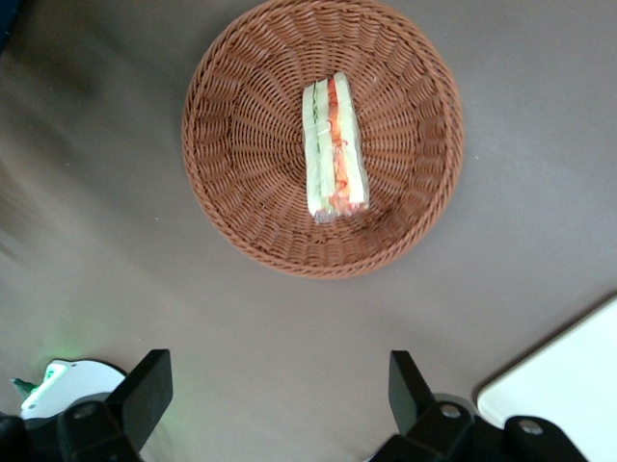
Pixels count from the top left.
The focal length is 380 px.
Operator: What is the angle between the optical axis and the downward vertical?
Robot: ~22°
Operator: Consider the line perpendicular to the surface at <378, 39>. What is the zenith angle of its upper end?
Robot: ~59°
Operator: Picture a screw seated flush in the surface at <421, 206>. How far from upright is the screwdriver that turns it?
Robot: ~66°
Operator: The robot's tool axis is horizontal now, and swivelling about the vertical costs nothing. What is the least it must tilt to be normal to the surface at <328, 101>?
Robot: ~39°
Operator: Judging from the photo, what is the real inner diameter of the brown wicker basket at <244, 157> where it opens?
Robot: ~0.272 meters
